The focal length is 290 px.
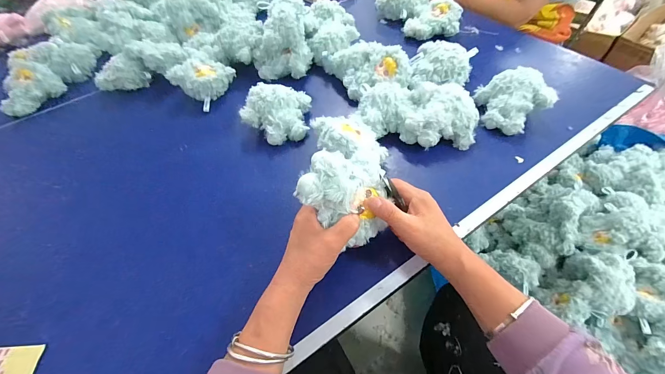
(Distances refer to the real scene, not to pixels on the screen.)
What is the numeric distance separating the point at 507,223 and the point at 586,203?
0.639 feet

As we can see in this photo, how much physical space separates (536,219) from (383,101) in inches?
28.38

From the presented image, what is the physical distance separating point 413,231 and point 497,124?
309 millimetres

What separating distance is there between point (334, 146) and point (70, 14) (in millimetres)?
934

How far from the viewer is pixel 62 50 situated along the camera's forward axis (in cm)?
70.1

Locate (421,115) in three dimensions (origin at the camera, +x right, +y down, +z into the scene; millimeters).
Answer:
(146, -117, 484)

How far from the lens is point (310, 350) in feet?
1.12

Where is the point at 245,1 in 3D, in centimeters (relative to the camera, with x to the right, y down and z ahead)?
(-25.1, -53.5, 84.6)

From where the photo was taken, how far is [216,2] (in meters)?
0.73

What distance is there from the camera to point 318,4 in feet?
2.44

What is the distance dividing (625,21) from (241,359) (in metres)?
1.78

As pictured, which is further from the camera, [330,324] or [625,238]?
[625,238]

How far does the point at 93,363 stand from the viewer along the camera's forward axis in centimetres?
35.2

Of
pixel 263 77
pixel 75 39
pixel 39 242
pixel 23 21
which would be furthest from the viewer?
pixel 23 21

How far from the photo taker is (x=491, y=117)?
52.0 centimetres

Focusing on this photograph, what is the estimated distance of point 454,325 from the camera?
1.481ft

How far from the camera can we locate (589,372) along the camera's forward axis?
0.27 meters

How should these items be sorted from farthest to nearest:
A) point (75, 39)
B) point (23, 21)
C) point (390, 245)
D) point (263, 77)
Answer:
point (23, 21) > point (75, 39) > point (263, 77) > point (390, 245)

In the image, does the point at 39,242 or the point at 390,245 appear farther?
the point at 39,242

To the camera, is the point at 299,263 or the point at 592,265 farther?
the point at 592,265

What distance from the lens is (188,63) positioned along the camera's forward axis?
2.020 feet

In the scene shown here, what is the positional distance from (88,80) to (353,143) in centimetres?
72.2

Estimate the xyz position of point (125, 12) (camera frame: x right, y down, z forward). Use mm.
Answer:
(-523, -441, 743)
